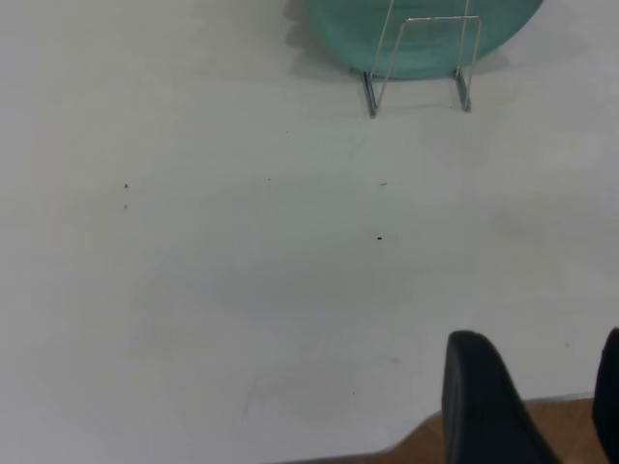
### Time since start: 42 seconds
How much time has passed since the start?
42 seconds

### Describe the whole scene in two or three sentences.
A pale, mostly bare surface with a few small dark marks fills most of the view. At the top, a green, rounded plate-like object sits with a thin wire stand. Two dark gripper fingers reach in at the lower right, near the surface's edge, where something brown shows beyond it.

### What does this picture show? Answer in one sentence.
It shows a pale tabletop with a green plate-like object and a wire stand at the top, and dark gripper fingers at the lower right.

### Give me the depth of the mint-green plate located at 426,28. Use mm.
About 514 mm

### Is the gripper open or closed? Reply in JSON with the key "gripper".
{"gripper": "open"}

